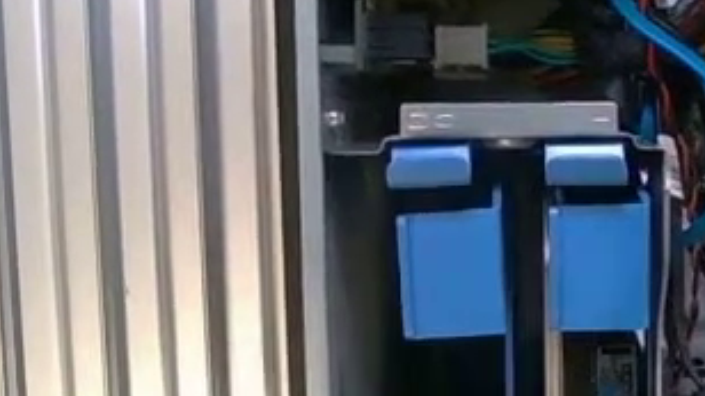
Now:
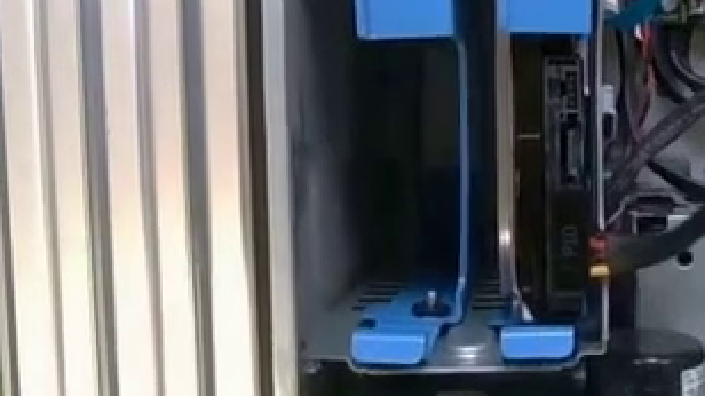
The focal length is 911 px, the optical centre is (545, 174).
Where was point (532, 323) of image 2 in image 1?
out of view
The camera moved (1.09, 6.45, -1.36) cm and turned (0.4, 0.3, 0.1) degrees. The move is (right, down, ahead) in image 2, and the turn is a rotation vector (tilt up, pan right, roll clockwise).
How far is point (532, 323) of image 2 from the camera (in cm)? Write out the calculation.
Same point in image 1: out of view, so can't triangulate
Estimated depth ≈ 20.4 cm
